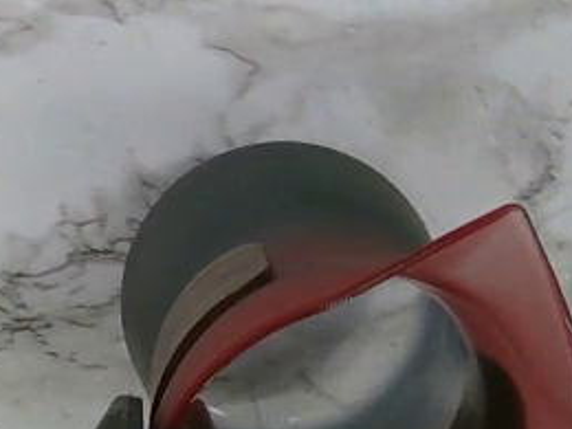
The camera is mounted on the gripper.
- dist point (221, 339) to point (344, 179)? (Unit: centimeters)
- 13.3 centimeters
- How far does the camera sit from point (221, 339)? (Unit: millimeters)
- 130 millimeters
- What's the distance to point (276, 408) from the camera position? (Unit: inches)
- 10.2 inches
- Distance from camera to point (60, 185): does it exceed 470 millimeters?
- No
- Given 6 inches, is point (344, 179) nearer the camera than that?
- No
